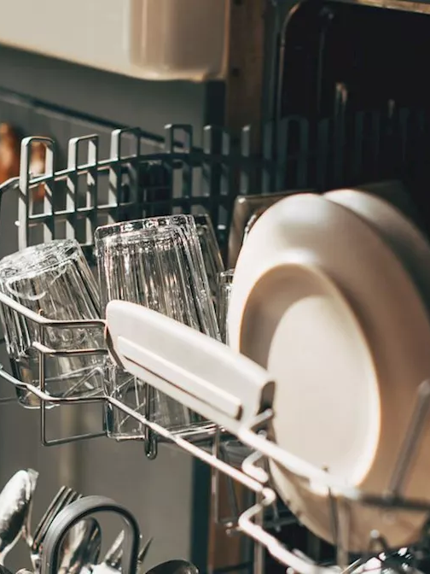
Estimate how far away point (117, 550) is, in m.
0.918
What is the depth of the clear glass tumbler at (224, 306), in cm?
79.2
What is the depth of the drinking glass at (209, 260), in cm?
82.4
